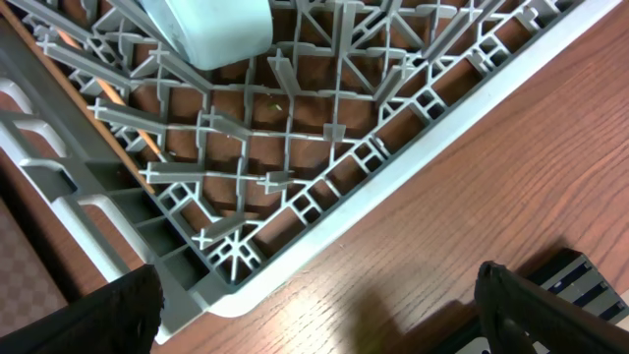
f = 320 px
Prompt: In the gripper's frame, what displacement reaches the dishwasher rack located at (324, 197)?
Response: right 1.0 centimetres, down 6.1 centimetres, forward 17.2 centimetres

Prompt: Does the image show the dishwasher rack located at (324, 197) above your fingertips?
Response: yes

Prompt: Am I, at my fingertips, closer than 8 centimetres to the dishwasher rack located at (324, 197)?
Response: no

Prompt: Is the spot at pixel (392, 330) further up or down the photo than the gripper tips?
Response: down

